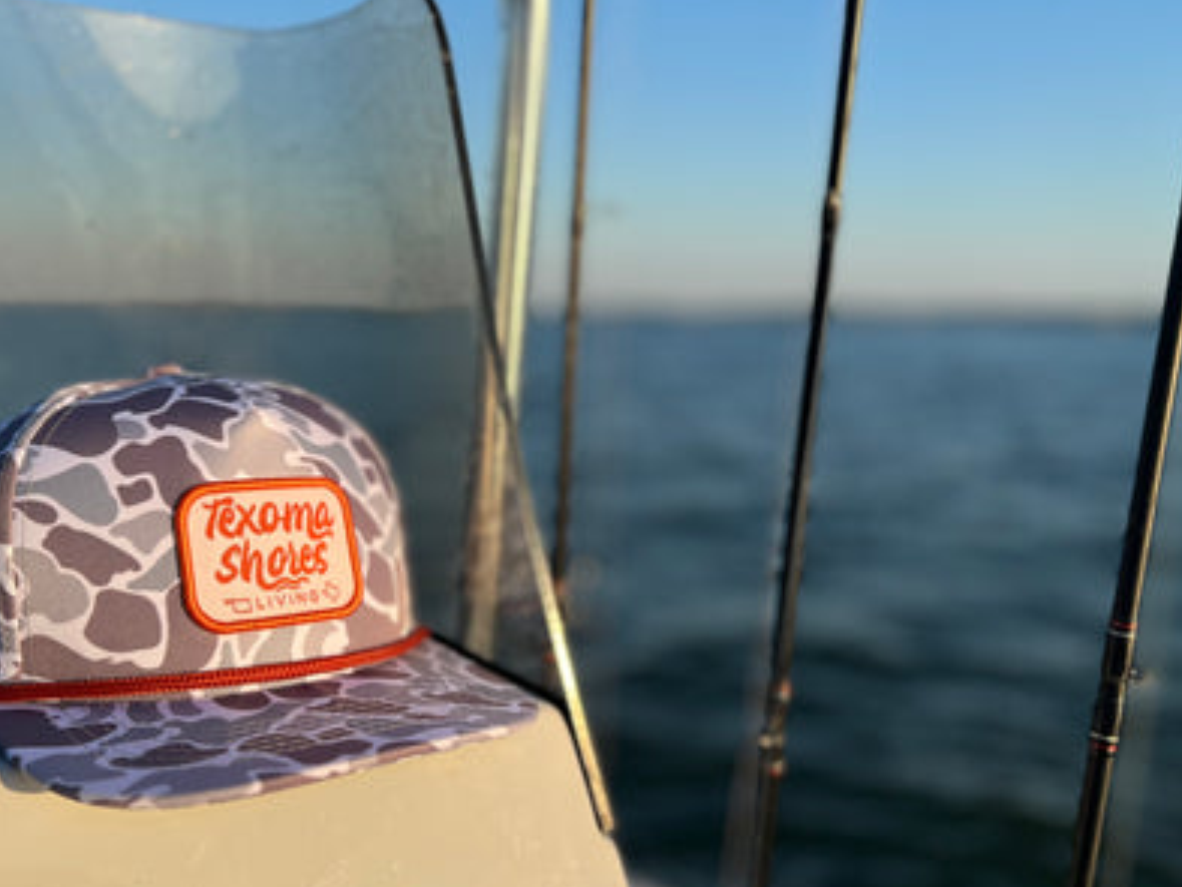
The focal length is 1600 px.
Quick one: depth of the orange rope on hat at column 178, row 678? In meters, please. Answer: 0.573 m
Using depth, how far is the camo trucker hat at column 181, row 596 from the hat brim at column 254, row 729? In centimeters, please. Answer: 5.5 cm
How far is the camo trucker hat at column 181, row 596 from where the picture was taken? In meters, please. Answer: 0.571 m
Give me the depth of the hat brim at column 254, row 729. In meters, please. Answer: 0.557 m
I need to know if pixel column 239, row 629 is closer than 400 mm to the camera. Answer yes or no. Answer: No
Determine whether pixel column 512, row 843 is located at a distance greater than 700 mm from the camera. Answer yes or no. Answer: No
